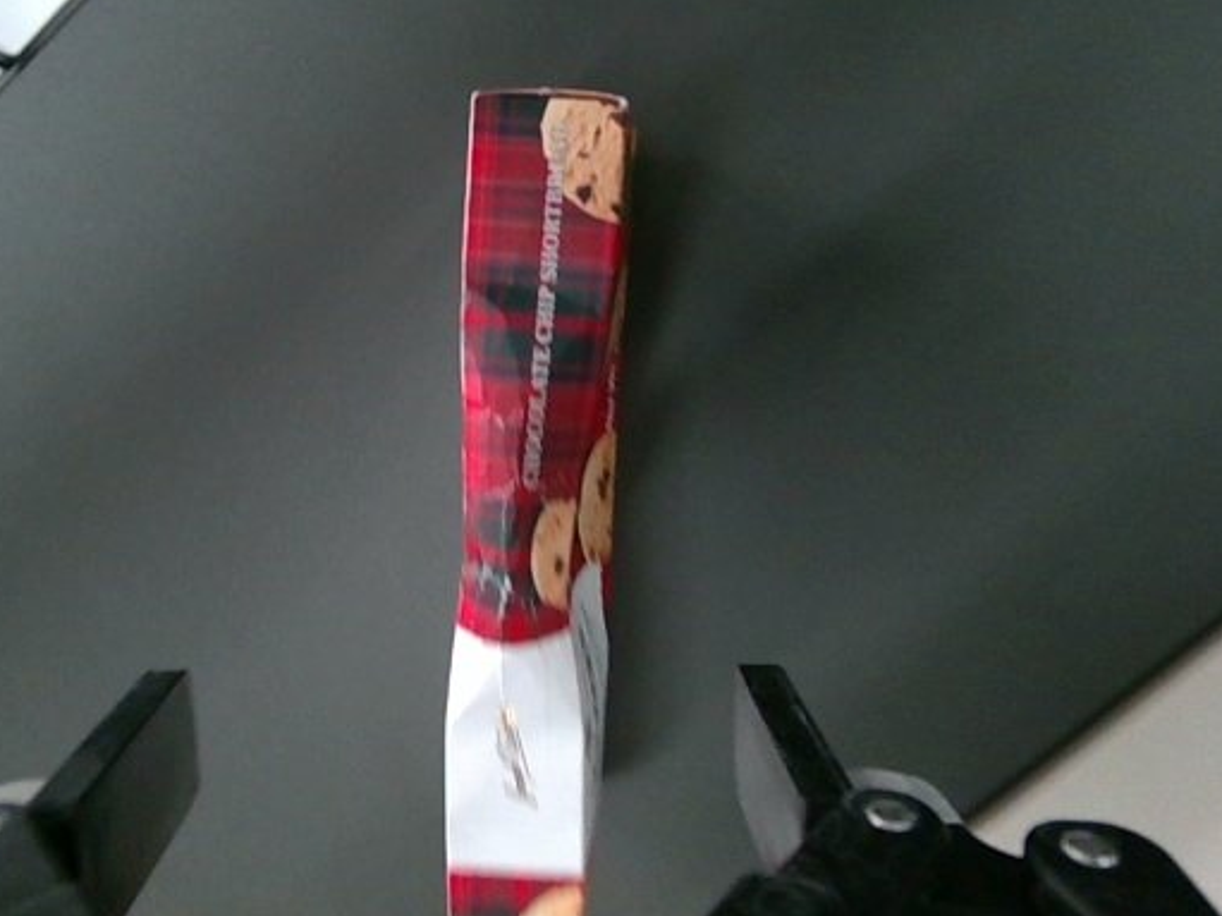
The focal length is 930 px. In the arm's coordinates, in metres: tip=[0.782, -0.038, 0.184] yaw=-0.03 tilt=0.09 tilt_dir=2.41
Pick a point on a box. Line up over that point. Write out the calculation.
Box: pixel (539, 505)
Spot straight below the gripper: (499, 543)
Gap right in the image ~ 0.011 m
Gap up in the image ~ 0.009 m
Image right, in the arm's axes = (cos(yaw), sin(yaw)) = (cos(-0.03), sin(-0.03)) = (1.000, -0.030)
Image up, in the arm's axes = (-sin(yaw), cos(yaw)) = (0.030, 1.000)
Move = gap right * image right + gap up * image up = 0.011 * (1.000, -0.030) + 0.009 * (0.030, 1.000) = (0.011, 0.009) m
Target = tip + move = (0.782, -0.038) + (0.011, 0.009) = (0.793, -0.029) m
Distance to move = sqrt(0.011**2 + 0.009**2) = 0.014 m
Lined up before moving (within 0.02 m)? 0.014 < 0.02, so yes
